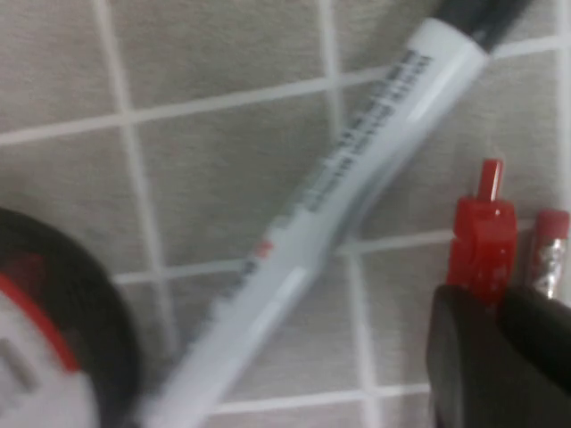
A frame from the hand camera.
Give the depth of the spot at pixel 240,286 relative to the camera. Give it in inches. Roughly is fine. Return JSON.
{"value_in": 5}

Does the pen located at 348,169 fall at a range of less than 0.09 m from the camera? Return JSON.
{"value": false}

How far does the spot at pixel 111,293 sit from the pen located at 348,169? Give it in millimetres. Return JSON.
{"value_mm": 70}

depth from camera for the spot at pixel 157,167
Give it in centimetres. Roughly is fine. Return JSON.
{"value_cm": 13}

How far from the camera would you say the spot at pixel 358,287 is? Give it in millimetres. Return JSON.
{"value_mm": 138}

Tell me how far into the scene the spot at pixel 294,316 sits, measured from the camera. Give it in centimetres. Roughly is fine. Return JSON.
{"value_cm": 14}

